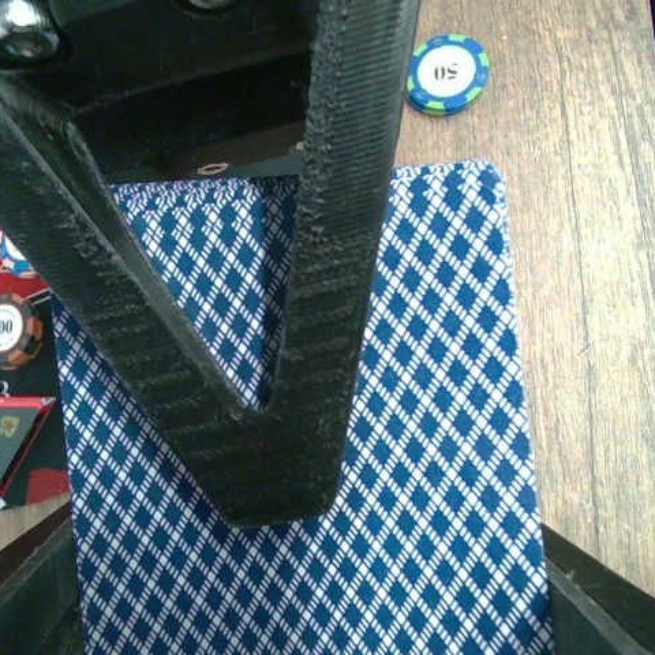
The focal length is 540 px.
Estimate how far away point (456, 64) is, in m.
0.26
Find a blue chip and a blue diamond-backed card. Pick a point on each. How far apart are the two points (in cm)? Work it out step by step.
Blue chip: pixel (448, 78), depth ≈ 26.0 cm
Blue diamond-backed card: pixel (423, 560), depth ≈ 6.7 cm
Offset across the image ≈ 16.5 cm
Depth offset = 26.0 - 6.7 = 19.3 cm
Straight-line distance = √(offset across the image² + depth offset²) = √(16.5² + 19.3²) = 25.4 cm
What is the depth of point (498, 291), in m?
0.07
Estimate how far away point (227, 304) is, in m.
0.07
